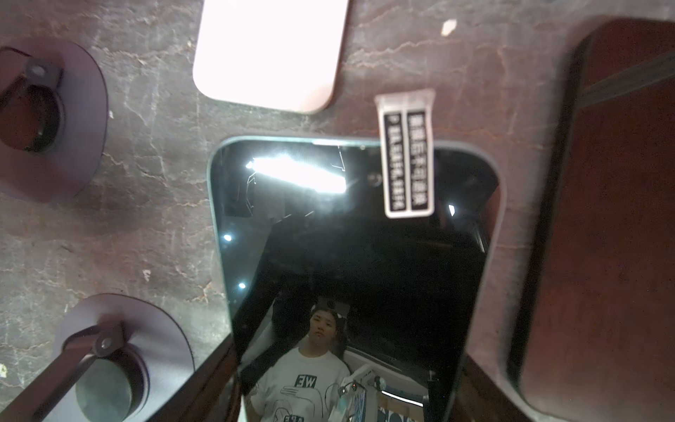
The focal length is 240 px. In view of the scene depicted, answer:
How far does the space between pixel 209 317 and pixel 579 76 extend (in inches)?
7.40

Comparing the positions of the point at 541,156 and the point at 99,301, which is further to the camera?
the point at 99,301

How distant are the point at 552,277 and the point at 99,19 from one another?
0.798 feet

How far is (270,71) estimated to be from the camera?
0.351 ft

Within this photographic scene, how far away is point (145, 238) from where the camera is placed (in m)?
0.121

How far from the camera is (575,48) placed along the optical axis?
9.9cm

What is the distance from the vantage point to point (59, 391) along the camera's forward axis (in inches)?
3.78

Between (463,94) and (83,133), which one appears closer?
(463,94)

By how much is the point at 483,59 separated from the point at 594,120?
1.85 inches

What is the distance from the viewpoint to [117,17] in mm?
123

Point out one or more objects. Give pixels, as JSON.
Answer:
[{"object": "phone", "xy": [358, 248]}]

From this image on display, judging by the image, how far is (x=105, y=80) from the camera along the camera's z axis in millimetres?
124

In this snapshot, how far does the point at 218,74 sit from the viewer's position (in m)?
0.110

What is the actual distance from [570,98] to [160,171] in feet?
0.613

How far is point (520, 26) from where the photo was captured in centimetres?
10.2

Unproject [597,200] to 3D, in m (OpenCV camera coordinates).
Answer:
(0.103, -0.001, 0.092)

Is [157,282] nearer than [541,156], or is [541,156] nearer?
[541,156]

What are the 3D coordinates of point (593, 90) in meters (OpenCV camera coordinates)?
(0.101, -0.041, 0.092)
